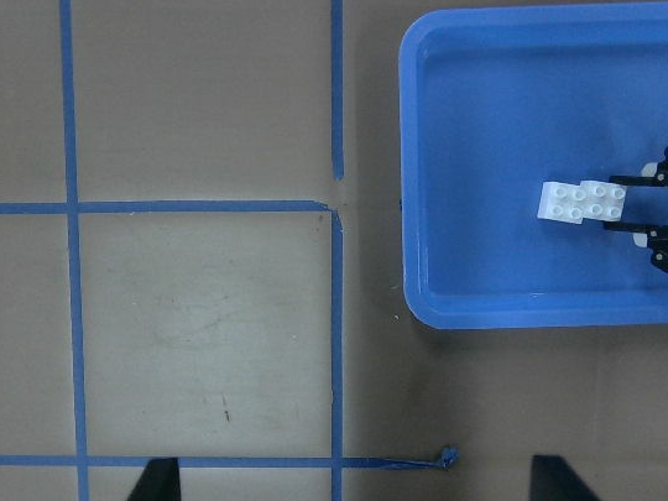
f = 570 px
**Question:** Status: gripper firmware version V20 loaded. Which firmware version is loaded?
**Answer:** The gripper firmware version is V20.

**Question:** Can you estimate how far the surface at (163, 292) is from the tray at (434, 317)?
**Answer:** 244 mm

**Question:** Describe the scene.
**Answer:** A blue tray sits on a grey-brown surface marked with a grid of blue tape. Inside it are white studded toy bricks, with dark gripper fingers reaching in from the right edge. Dark shapes also show along the bottom edge of the view.

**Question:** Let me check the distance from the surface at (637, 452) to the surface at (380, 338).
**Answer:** 260 mm

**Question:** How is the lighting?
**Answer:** The lighting is somewhat dim but even enough to see the scene clearly.

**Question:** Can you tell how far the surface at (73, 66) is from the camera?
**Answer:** 506 mm

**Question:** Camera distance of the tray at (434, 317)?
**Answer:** 492 mm

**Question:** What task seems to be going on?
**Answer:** Handling white toy bricks in a tray

